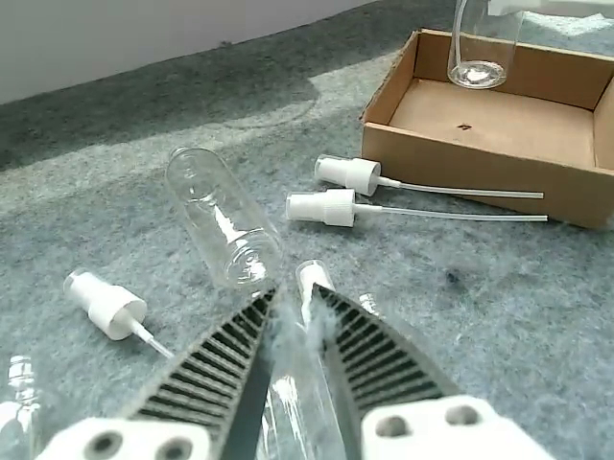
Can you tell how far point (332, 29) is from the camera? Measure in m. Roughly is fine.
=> Close to 0.46 m.
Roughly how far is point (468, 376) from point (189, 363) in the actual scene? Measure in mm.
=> 151 mm
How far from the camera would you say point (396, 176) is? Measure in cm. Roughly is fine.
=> Roughly 29 cm.
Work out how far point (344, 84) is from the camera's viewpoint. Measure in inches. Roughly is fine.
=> 15 in from the camera.
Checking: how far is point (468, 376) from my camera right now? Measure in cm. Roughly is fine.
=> Looks like 20 cm.
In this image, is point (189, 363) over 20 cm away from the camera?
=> no
